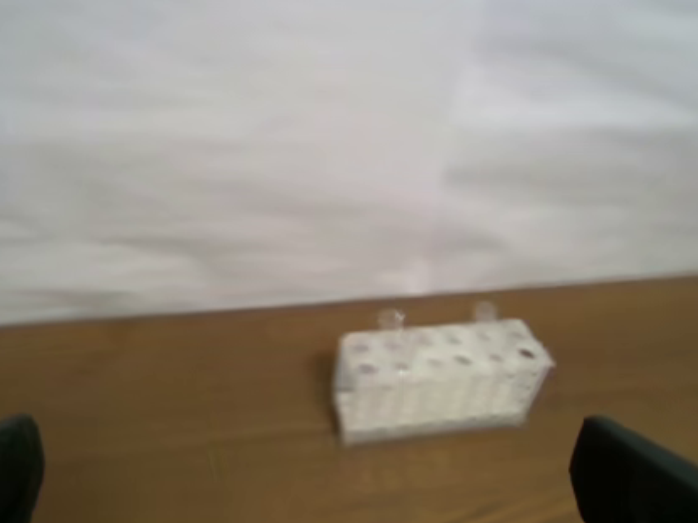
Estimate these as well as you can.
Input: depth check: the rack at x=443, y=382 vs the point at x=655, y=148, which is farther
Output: Between the rack at x=443, y=382 and the point at x=655, y=148, the greater distance from the camera belongs to the point at x=655, y=148.
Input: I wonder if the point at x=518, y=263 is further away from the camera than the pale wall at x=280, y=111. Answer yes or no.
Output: Yes.
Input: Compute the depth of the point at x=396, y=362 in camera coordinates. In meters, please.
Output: In camera coordinates, the point at x=396, y=362 has a depth of 0.477 meters.
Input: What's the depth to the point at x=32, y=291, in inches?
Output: The z-distance from the camera to the point at x=32, y=291 is 21.5 inches.
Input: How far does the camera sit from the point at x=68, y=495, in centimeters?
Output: Relative to the camera, the point at x=68, y=495 sits at a depth of 43.8 centimeters.
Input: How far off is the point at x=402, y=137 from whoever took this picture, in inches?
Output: The depth of the point at x=402, y=137 is 21.0 inches.
